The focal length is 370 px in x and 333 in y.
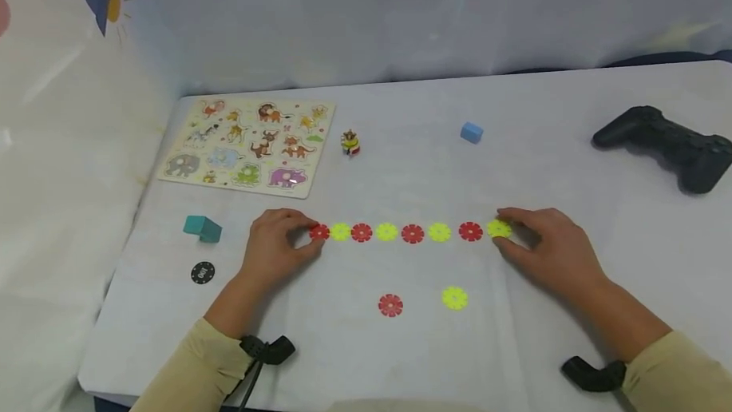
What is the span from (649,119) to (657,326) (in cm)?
32.8

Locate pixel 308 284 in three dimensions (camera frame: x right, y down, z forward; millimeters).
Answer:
(-86, 127, 540)

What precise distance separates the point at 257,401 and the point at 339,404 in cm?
10.9

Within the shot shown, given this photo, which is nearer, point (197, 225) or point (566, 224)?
point (566, 224)

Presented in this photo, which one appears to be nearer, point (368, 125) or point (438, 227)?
point (438, 227)

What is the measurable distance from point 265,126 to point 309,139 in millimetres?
97

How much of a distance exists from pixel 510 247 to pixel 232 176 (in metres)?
0.455

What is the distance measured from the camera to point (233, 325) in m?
0.456

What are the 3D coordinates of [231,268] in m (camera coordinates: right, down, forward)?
(-0.210, 0.109, 0.560)

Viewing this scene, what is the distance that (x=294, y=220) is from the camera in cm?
53.6

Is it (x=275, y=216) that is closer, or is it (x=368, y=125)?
(x=275, y=216)

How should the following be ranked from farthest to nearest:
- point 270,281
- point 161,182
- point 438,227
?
point 161,182
point 438,227
point 270,281

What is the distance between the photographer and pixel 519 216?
1.668 feet

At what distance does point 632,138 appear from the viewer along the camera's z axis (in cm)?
57.6

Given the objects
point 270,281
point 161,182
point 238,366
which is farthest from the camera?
point 161,182

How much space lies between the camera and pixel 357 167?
0.616 m

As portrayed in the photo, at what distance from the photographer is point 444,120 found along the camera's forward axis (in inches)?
25.27

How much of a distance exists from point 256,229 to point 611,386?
0.460 metres

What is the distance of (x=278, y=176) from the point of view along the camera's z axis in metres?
0.617

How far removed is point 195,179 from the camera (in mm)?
630

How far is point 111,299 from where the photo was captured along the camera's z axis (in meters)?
0.548

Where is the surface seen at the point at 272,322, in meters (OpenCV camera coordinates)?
(-0.133, 0.184, 0.521)

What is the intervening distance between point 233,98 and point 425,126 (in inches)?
15.51
